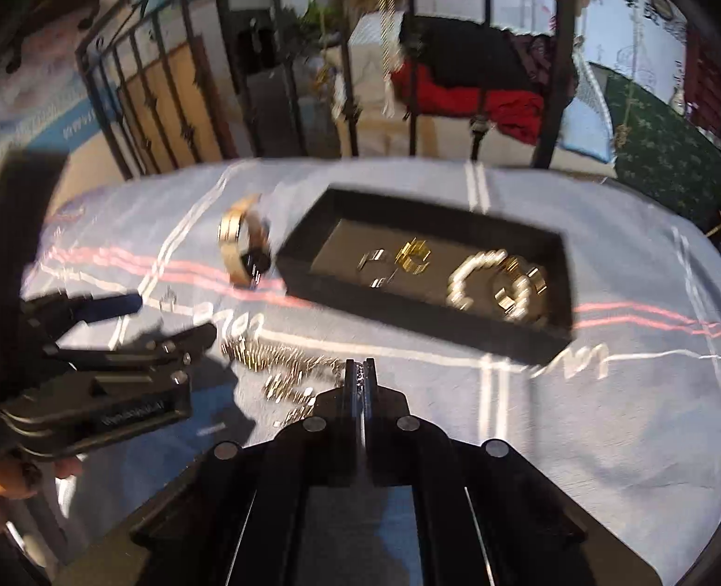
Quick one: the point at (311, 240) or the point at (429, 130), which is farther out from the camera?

point at (429, 130)

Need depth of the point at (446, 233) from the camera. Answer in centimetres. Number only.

22.1

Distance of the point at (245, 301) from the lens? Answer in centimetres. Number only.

21.3

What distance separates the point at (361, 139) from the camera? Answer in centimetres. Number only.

88.8

